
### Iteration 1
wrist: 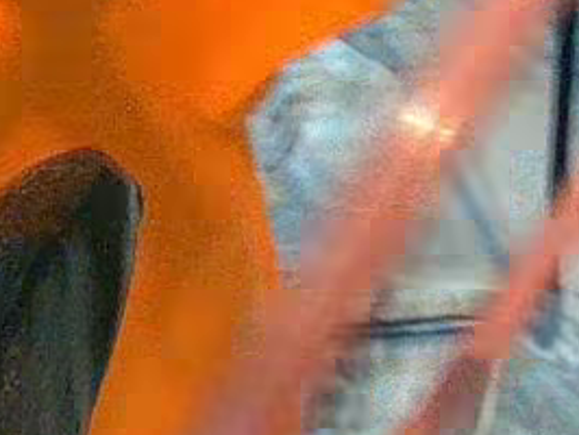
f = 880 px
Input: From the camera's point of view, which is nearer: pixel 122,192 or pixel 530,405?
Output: pixel 122,192

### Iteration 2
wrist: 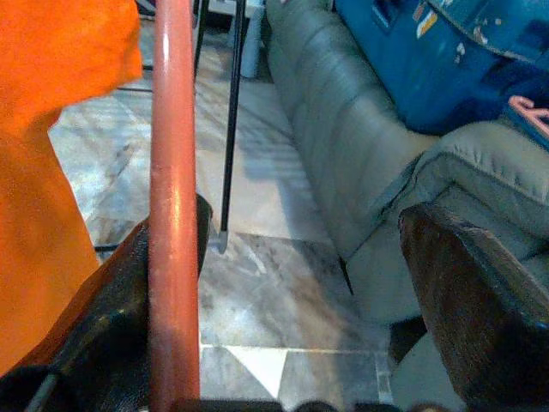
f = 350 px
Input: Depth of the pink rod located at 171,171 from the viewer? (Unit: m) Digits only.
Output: 0.069
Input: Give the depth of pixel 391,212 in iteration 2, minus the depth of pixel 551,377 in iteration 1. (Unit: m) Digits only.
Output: -0.170
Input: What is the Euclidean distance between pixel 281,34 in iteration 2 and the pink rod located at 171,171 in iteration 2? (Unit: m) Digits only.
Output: 1.155
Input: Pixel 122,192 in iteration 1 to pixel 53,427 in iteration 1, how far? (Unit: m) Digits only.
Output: 0.031
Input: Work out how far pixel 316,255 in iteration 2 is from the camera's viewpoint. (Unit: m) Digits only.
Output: 0.949
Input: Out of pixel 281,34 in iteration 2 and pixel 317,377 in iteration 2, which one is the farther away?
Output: pixel 281,34 in iteration 2
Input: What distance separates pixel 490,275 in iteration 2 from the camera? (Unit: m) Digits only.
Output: 0.064
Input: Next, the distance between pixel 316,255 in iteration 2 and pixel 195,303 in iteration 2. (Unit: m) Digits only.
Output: 0.901
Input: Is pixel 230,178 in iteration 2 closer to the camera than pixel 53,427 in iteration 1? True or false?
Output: false
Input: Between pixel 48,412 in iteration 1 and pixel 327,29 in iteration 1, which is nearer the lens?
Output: pixel 48,412 in iteration 1
